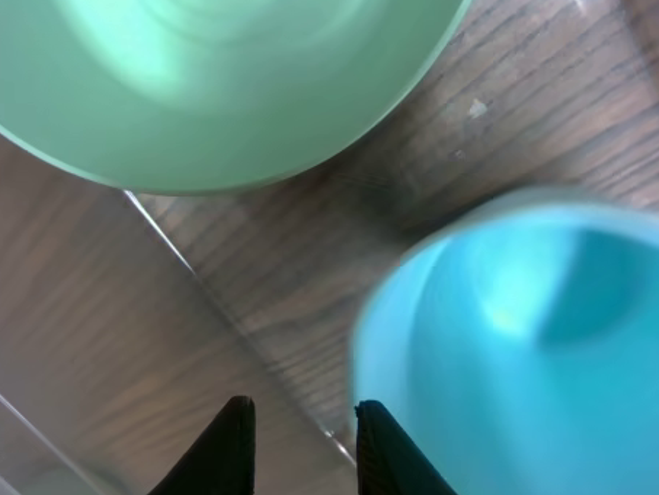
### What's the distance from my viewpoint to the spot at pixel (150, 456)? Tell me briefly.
Somewhere near 21.4 centimeters.

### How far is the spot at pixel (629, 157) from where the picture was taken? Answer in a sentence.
It's about 15.5 centimeters away.

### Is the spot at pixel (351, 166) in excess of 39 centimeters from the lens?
no

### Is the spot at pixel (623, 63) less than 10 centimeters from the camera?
no

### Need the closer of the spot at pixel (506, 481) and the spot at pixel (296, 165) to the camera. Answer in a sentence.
The spot at pixel (296, 165) is closer to the camera.

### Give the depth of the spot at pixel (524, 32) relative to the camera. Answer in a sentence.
It's roughly 14.3 centimeters from the lens.

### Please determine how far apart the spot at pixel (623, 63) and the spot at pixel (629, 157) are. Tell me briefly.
Best guess: 2.9 centimeters.

